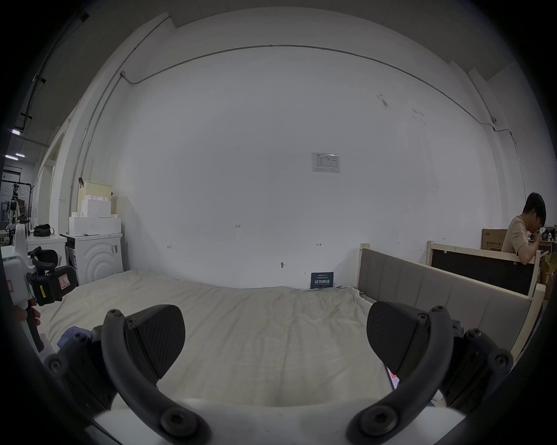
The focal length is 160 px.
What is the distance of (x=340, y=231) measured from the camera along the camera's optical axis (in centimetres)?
119.4

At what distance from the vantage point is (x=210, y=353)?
439 mm

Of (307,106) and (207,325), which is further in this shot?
(307,106)

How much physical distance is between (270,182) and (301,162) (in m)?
0.288

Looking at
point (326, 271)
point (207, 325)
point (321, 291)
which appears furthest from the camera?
point (326, 271)

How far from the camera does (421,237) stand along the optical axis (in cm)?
116.9

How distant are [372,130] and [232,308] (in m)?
1.765

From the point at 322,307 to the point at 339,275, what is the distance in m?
0.440

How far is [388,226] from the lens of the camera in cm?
118.3

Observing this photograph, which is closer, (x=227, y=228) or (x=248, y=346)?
(x=248, y=346)

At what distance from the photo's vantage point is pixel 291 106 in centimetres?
120.6

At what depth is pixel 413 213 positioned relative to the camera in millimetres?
1175

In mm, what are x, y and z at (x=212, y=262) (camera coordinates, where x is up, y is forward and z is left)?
(-311, 1206, 522)

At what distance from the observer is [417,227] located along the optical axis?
1.172m

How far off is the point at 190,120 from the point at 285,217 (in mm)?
1285

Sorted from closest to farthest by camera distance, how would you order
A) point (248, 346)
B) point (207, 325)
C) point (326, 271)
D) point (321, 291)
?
point (248, 346) → point (207, 325) → point (321, 291) → point (326, 271)

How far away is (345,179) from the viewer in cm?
119.7

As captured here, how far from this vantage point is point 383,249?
3.875 feet

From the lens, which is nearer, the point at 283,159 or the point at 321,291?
the point at 321,291

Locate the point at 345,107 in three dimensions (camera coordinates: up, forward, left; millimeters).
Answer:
(1073, 1201, -620)

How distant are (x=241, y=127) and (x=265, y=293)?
1.310 m

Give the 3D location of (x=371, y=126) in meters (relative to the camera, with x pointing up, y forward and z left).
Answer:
(0.889, 1.196, -0.856)

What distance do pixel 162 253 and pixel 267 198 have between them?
3.472ft
